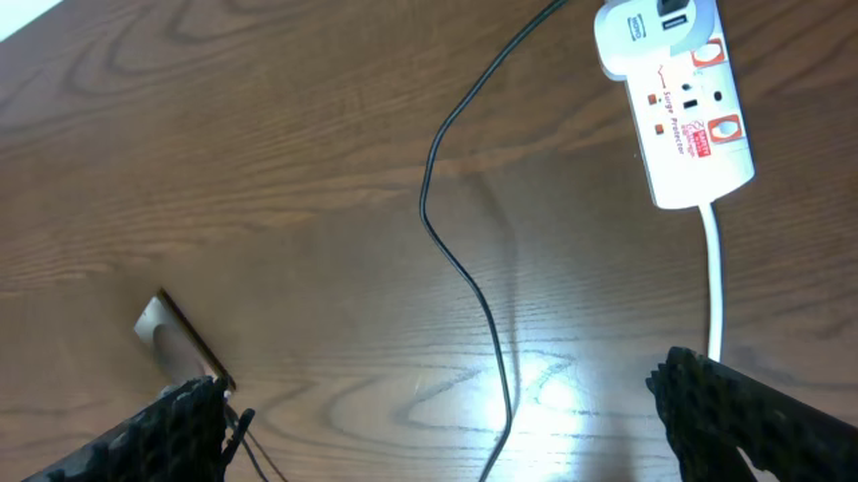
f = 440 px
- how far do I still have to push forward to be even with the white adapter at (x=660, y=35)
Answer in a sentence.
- For the fingertips to be even with the white adapter at (x=660, y=35), the arm must advance 23.5 cm.
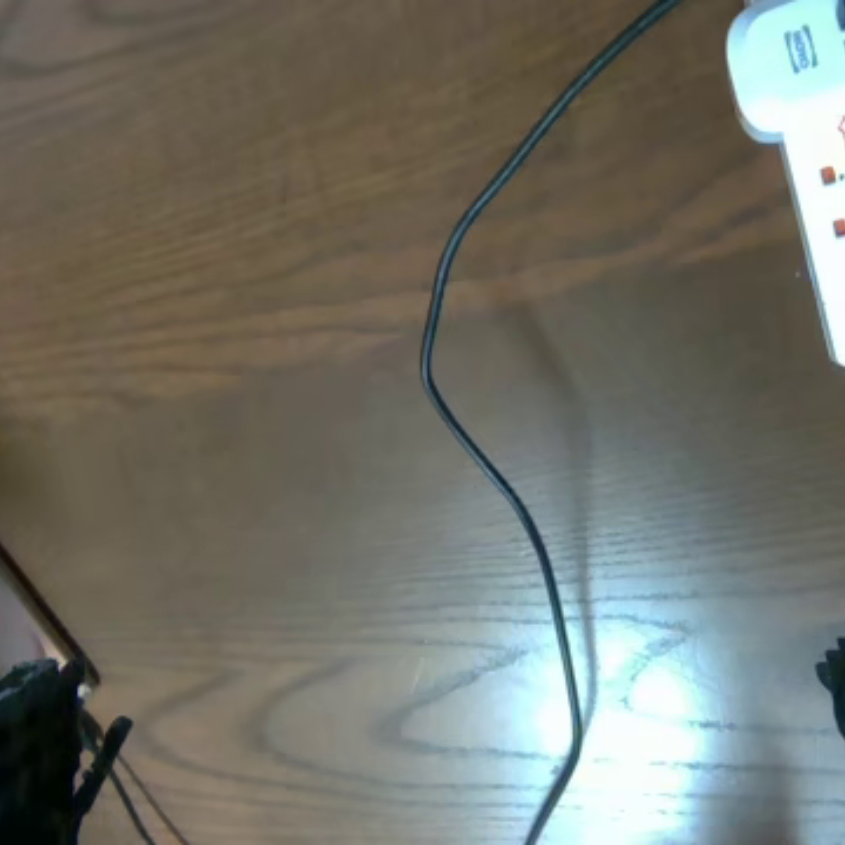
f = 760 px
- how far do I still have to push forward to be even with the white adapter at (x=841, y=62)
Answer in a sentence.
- For the fingertips to be even with the white adapter at (x=841, y=62), the arm must advance 23.5 cm.
